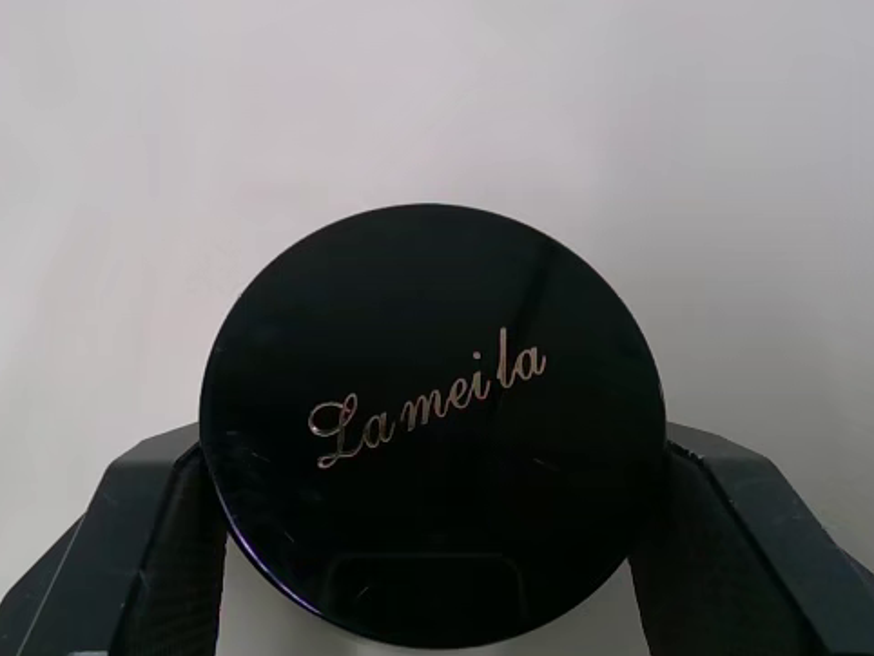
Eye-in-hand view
1. Looking at the picture, what's the actual width of the black compact @ x=436, y=437? Report lengths in millimetres. Answer in JSON.
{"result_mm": 49}
